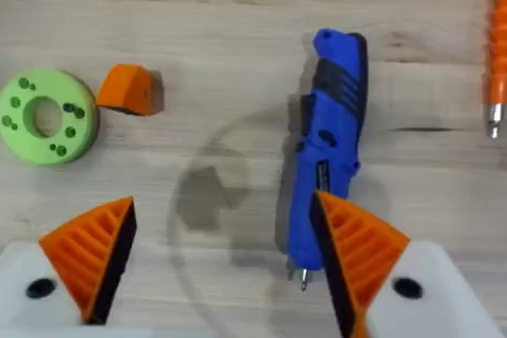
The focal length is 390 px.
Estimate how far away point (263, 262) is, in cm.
37.2
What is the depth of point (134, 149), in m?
0.369
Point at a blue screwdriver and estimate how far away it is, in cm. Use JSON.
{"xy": [334, 104], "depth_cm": 31.7}
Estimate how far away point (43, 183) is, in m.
0.379
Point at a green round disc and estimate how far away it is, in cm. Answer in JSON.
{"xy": [41, 84], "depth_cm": 34.9}
